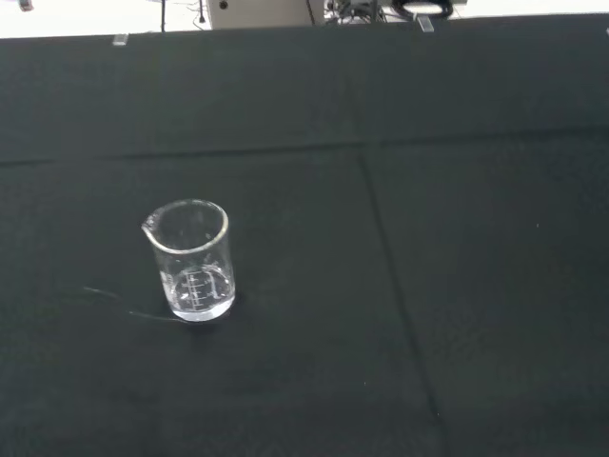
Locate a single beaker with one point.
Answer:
[191,261]

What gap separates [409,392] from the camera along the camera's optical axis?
1.592ft

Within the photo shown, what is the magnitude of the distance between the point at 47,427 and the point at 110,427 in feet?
0.167

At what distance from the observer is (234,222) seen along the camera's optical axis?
2.081 feet

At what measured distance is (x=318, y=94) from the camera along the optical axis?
0.820 m

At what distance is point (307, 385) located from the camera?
49.1 cm

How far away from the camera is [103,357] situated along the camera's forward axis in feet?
1.681

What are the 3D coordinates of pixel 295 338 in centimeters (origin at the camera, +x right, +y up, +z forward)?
(-1.1, -9.9, 52.5)

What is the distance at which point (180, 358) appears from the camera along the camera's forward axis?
511 millimetres

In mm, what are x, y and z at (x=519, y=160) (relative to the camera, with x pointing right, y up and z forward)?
(256, 84, 708)

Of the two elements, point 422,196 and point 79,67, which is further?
point 79,67

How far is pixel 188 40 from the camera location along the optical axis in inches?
36.90

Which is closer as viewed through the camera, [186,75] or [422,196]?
[422,196]

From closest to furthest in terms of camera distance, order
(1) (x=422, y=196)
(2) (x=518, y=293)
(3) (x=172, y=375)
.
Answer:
1. (3) (x=172, y=375)
2. (2) (x=518, y=293)
3. (1) (x=422, y=196)

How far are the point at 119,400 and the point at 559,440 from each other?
35.2cm

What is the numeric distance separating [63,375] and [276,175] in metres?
0.319

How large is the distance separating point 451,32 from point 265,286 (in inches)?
23.60

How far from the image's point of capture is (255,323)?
537 mm
